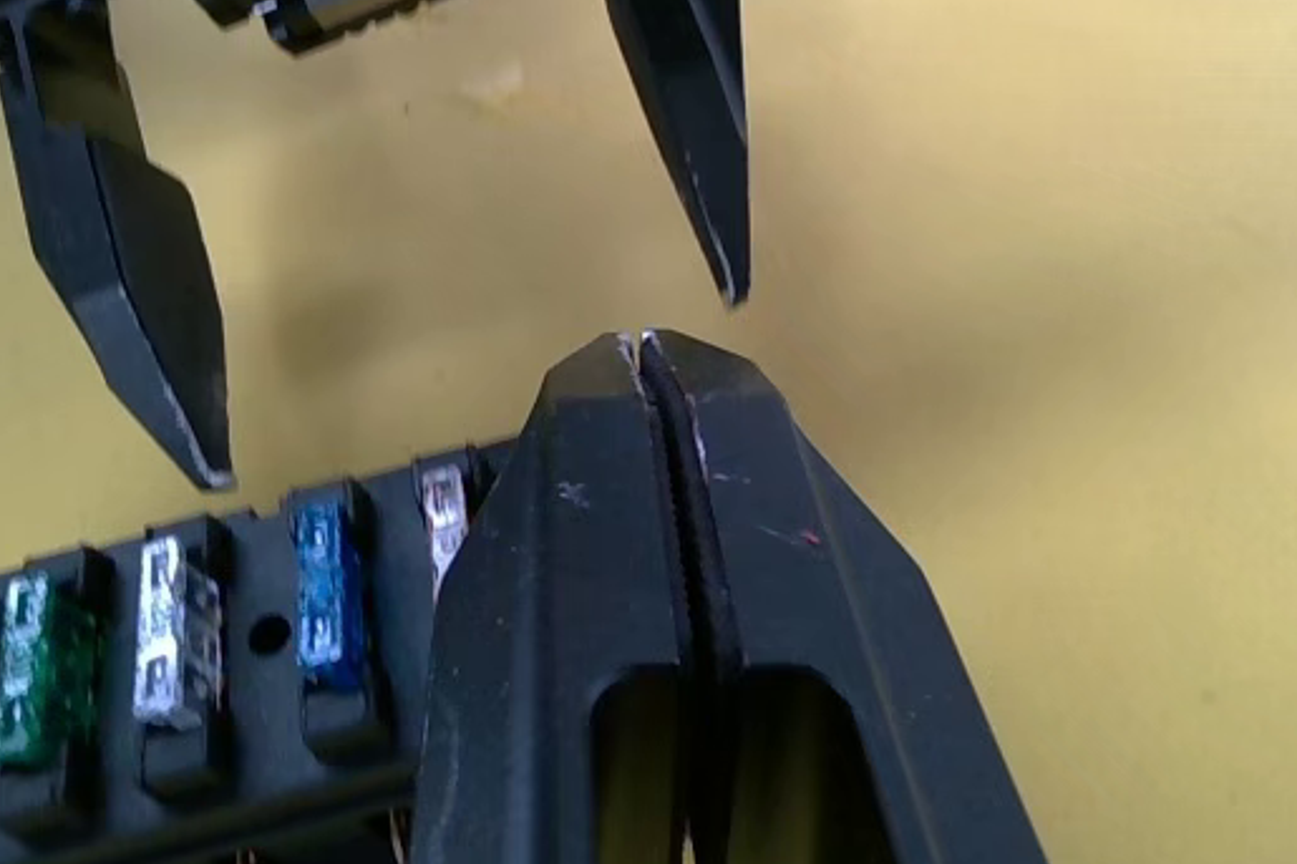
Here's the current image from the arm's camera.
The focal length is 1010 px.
A bar sliding in from the right side of the image would reach which one last, the blue fuse at pixel [333, 648] or the green fuse at pixel [49, 633]? the green fuse
If my eyes are on the green fuse at pixel [49, 633] and I'm where the camera is, should I glance right or left to spot the blue fuse at pixel [333, 648]? right
